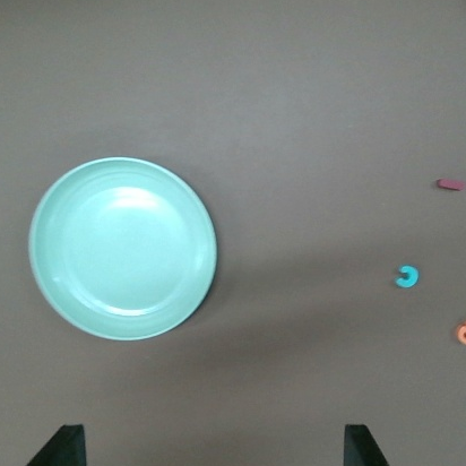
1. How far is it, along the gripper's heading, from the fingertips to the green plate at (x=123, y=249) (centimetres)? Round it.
About 33cm, forward only.
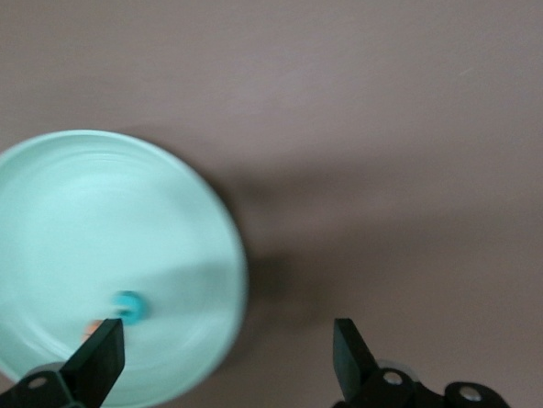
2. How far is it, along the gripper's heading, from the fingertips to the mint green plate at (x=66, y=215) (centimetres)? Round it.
About 9cm, forward only.
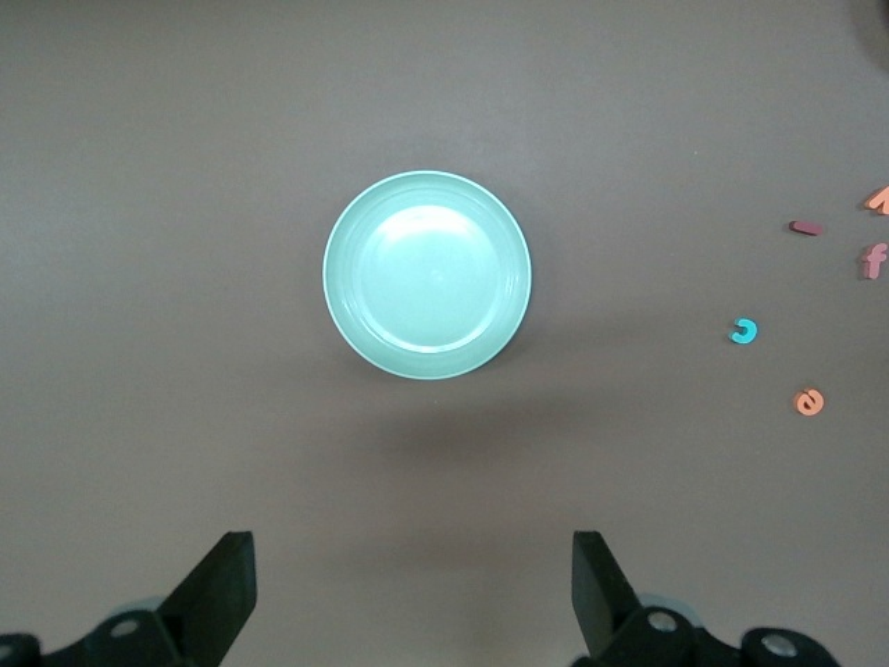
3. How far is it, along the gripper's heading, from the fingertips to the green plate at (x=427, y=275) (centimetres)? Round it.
About 37cm, forward only.
